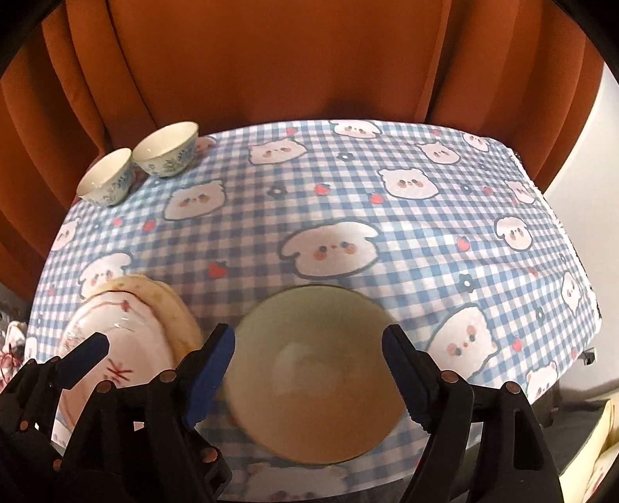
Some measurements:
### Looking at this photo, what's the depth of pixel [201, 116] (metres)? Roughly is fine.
0.40 metres

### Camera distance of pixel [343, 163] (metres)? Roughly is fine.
0.37 metres

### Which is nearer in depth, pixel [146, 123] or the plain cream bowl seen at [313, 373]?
The plain cream bowl seen at [313, 373]

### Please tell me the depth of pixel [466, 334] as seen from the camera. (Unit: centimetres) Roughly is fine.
22 centimetres

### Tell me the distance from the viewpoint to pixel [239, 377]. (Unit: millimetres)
128 millimetres

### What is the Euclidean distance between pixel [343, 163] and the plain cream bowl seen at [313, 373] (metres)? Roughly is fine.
0.33 metres

